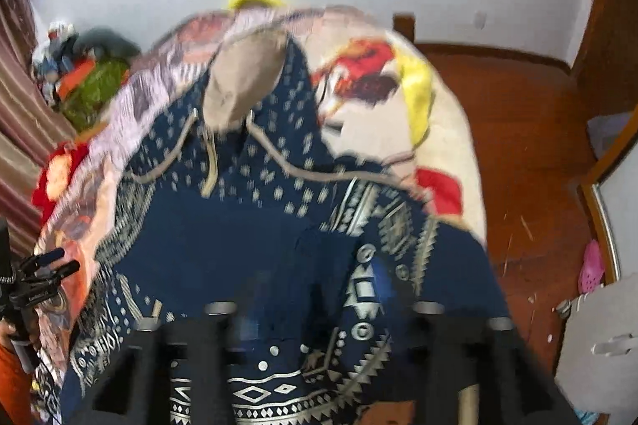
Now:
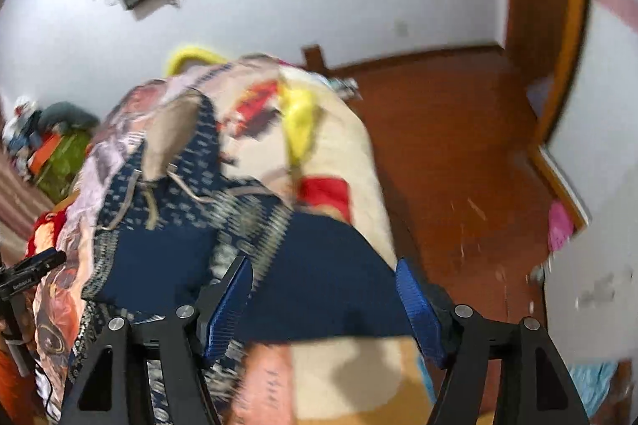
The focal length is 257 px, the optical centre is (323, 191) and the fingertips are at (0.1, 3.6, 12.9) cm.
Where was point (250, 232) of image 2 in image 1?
[399, 245]
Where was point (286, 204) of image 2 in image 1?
[431, 212]
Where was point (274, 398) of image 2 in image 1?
out of view
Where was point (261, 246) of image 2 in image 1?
[413, 270]
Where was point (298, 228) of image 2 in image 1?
[443, 245]
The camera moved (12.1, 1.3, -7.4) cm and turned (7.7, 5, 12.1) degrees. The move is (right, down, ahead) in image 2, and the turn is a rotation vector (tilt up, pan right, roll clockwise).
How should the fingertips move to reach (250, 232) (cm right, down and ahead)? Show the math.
In image 1: (399, 245)
Lens distortion: small
With the camera's turn undone = (399, 245) rotated by (-7.7, -5, -12.1) degrees = (391, 265)
Shift in x = 391 - 250 = 141 px
Pixels from centre = 391 - 323 = 68 px
Depth = (focal length * move right - pixels from centre * move ahead) / shift = (257 * 12.1 - 68 * (-7.4)) / 141 = (3109.7 - (-503.2)) / 141 = 3612.9 / 141 = 25.6 cm
Right of the camera: about -7.6 cm
Down from the camera: about 4.2 cm
From the fingertips = (right, down, depth) - fingertips = (-7.6, 4.2, 25.6) - (0.1, 3.6, 12.9) = (-7.7, 0.6, 12.7) cm
Would closing now pinch that exact spot? no
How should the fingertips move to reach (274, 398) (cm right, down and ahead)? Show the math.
In image 1: out of view, so can't triangulate
Estimated depth: about 16.6 cm
Right of the camera: about -4.2 cm
Down from the camera: about 18.0 cm
From the fingertips = (right, down, depth) - fingertips = (-4.2, 18.0, 16.6) - (0.1, 3.6, 12.9) = (-4.3, 14.4, 3.7) cm
Would closing now pinch that exact spot? no
